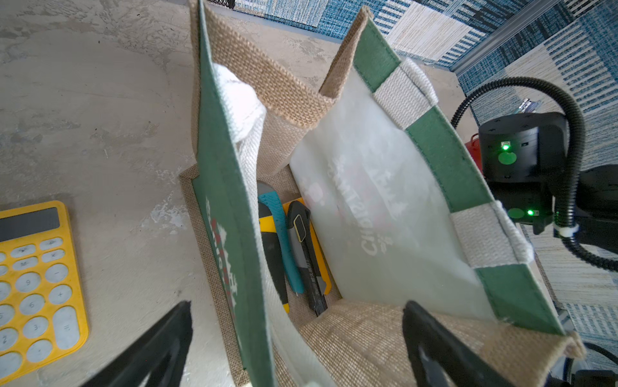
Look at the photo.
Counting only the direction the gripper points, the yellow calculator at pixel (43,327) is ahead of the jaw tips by 60 millimeters.
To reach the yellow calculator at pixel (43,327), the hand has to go left.
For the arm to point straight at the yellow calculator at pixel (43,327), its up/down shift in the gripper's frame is 108 millimeters down.
